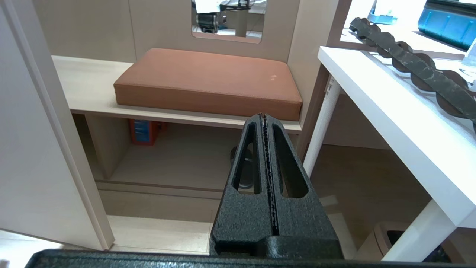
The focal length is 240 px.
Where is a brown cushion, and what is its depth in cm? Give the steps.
Pixel: (184, 80)
Endpoints: (122, 74), (297, 91)
Apparent span = √((297 - 122)² + (91 - 74)²) = 176 px
Physical span ≈ 66.0 cm
Depth = focal length · physical span / apparent span = 240 · 66.0 / 176 = 90.0 cm
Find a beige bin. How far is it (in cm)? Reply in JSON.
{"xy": [376, 246], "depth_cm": 69.9}
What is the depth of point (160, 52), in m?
1.097
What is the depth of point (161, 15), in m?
1.086
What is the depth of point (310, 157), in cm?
83.4
